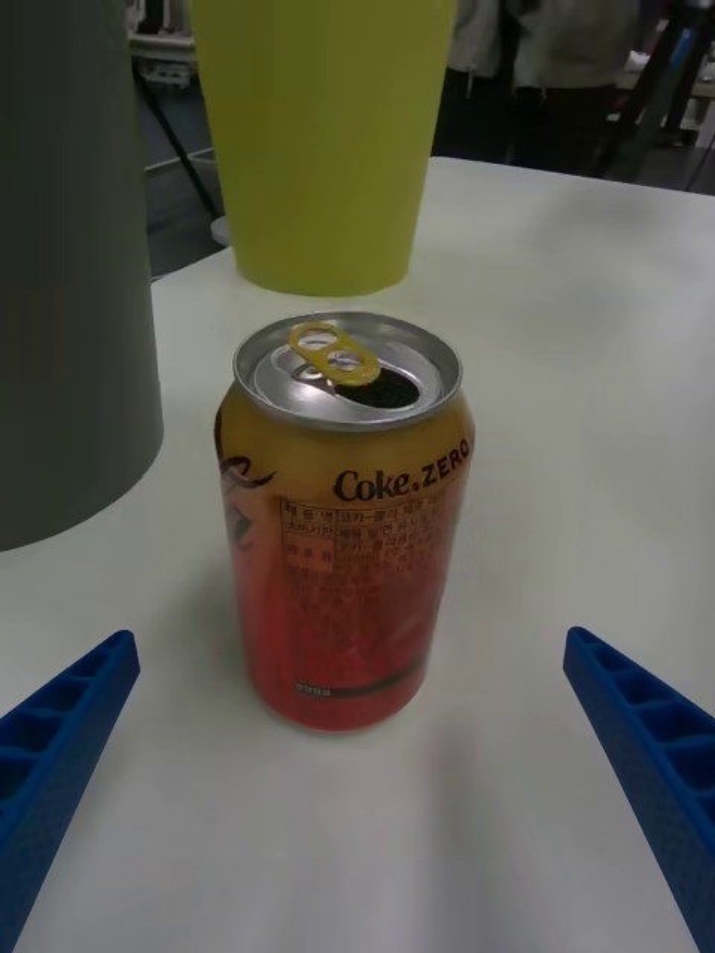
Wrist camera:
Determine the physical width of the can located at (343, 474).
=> 6.0 cm
